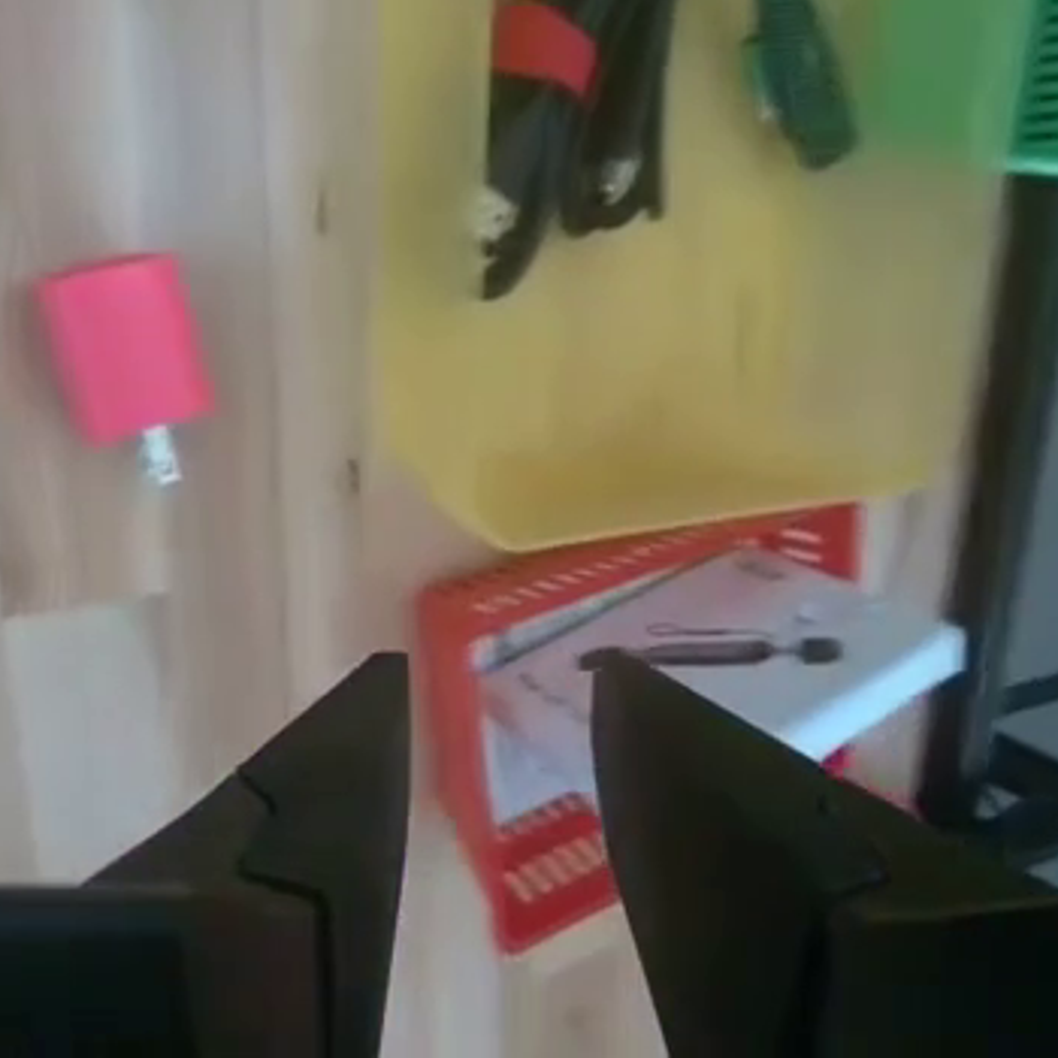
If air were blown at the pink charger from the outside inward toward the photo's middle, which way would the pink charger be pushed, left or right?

right

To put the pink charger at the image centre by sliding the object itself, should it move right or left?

right

